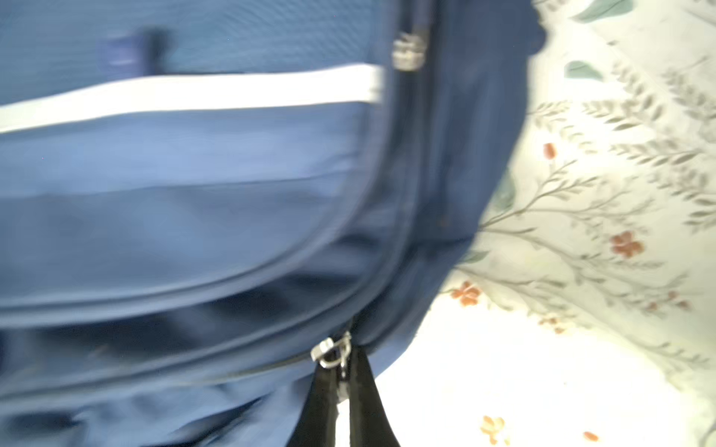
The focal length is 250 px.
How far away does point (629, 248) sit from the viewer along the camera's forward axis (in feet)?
0.462

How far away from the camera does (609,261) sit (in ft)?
0.467

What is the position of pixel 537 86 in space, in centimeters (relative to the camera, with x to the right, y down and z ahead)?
(11.8, -7.5, 15.4)

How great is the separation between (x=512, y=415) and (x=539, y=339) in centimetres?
4.5

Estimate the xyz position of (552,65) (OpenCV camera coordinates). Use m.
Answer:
(0.126, -0.087, 0.153)

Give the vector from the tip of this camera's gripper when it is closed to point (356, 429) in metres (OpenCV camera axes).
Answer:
(0.004, -0.002, -0.034)

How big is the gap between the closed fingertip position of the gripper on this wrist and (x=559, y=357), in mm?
137

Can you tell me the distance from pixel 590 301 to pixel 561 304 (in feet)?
0.049

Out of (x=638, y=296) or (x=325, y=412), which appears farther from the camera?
(x=638, y=296)

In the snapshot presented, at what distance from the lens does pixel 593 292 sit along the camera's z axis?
0.469ft

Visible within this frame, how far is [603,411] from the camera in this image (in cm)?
13.9

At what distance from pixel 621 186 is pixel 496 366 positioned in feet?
0.396

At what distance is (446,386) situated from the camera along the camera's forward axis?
156mm

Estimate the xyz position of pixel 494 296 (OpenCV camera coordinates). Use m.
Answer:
(0.091, 0.045, 0.153)

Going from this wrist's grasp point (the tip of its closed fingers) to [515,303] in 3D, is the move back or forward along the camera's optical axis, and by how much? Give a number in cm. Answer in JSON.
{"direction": "forward", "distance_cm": 5.6}

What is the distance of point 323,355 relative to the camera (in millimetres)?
85

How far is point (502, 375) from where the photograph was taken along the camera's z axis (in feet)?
0.492

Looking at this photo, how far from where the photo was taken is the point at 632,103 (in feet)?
0.473

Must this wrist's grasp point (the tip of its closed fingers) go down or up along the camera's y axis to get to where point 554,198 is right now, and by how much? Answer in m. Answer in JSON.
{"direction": "up", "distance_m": 0.061}

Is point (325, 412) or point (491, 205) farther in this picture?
point (491, 205)

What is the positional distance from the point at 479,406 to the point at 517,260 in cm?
8.6

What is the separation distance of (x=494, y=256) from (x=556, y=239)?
0.035m

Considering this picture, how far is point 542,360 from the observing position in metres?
0.146
